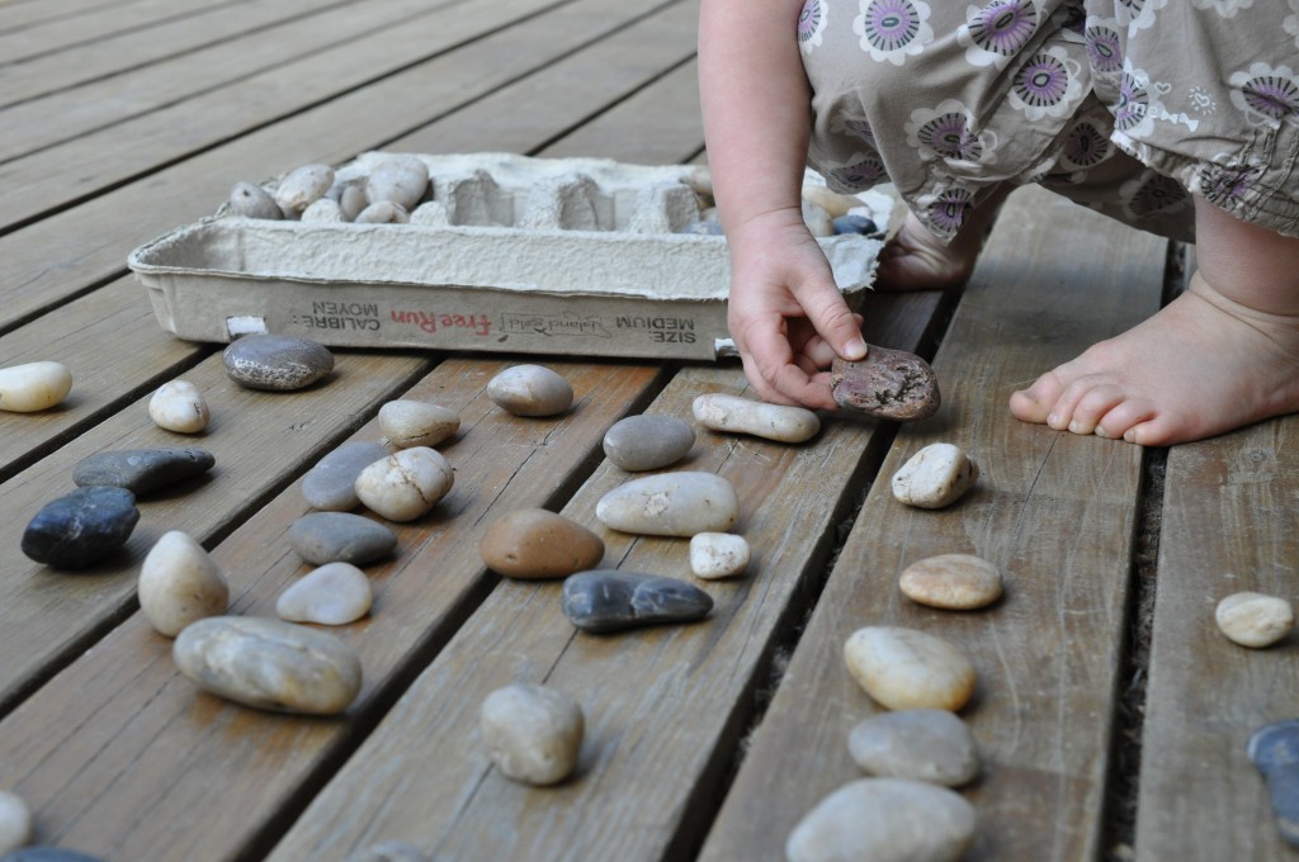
The vector from the round white stone at (179,585) to the black stone at (631,600) has a length of 0.150 m.
Along the camera's viewing axis, the round white stone at (179,585) is 0.700 m out.
Point (1129,681) is at a depth of 0.689 m.
The distance between the lens and the black stone at (631,600) is 0.701 m.
Looking through the camera, the smooth stone at (269,663) is about 0.652 m away.
